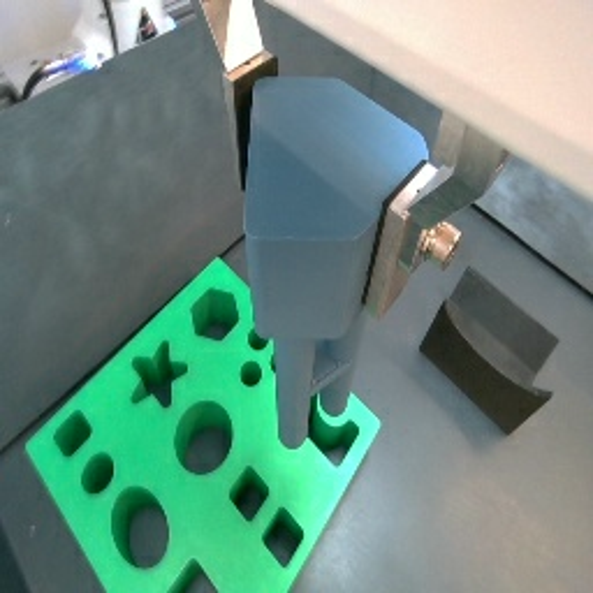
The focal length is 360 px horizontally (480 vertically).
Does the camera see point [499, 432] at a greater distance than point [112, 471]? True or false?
true
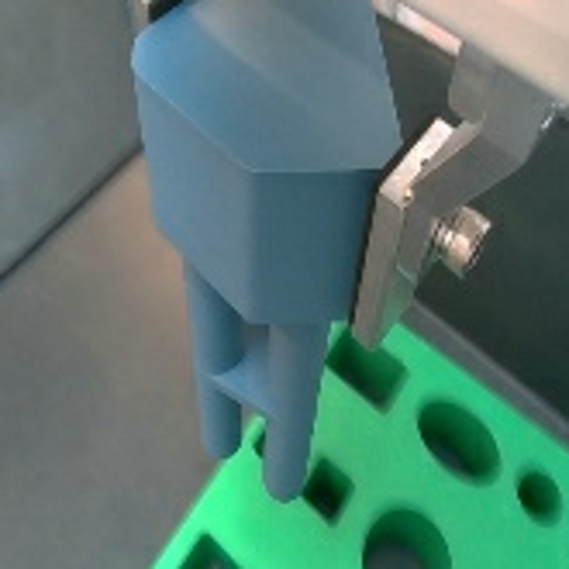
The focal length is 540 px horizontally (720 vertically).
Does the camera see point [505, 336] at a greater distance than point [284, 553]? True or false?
true
